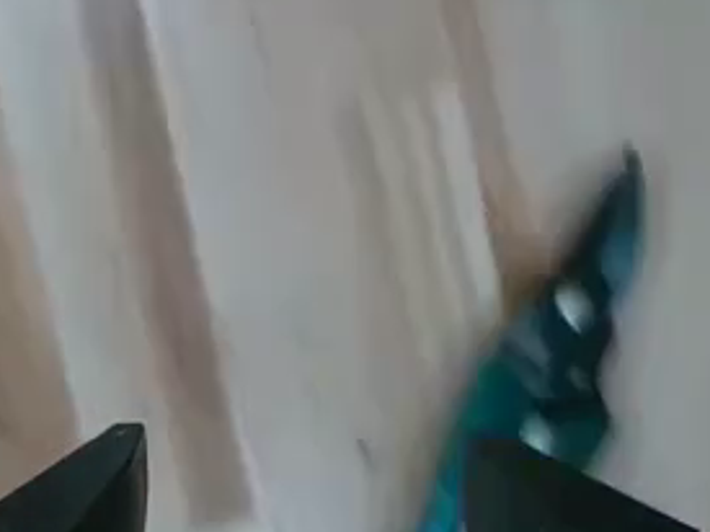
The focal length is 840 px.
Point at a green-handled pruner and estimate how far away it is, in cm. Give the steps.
Pixel: (535, 404)
Endpoints: (465, 397), (599, 443)
Span in pixels = sqrt((599 - 465)^2 + (443 - 397)^2) = 142 px
True span ≈ 4.4 cm
Distance from the camera = focal length * true span / span in pixels = 840 * 4.4 / 142 = 26.0 cm
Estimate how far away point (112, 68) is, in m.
0.236
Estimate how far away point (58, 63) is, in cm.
23.4
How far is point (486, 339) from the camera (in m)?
0.256
